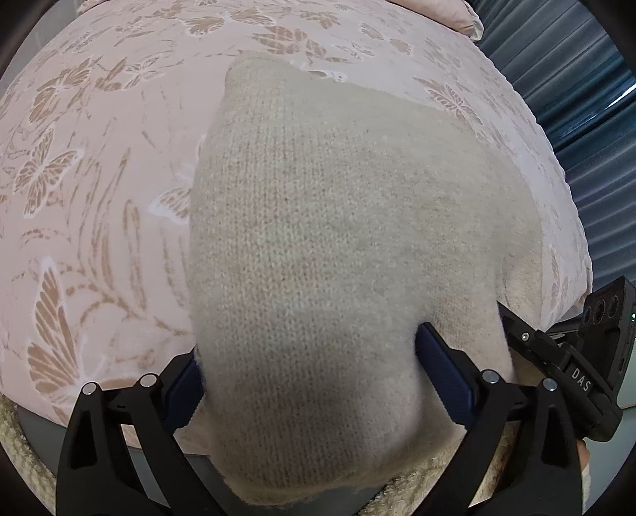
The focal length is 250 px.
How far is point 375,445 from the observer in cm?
8.3

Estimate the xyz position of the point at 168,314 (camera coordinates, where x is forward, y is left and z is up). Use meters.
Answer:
(0.116, 0.083, -0.032)

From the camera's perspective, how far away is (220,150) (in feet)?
0.31

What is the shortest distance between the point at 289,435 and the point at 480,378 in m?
0.07

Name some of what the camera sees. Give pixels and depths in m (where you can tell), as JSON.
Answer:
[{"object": "folded beige knit garment", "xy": [341, 237], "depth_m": 0.095}, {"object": "pink butterfly-print cover", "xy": [99, 178]}]

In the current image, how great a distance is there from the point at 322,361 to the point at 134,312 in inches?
4.33

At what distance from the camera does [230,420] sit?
79 millimetres

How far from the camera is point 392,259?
0.10 m

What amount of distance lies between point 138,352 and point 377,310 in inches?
5.14

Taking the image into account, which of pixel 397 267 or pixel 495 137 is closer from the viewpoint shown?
pixel 397 267

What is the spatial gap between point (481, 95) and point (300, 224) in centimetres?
60.8

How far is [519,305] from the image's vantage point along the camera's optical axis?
0.649 feet

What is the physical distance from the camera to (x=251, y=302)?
0.08 m

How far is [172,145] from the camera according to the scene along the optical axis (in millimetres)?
142

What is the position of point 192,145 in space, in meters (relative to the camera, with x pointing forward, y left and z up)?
(0.147, 0.090, 0.081)

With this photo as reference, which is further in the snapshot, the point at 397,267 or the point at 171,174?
the point at 171,174

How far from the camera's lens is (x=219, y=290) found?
0.08 meters

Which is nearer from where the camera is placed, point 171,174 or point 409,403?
point 409,403
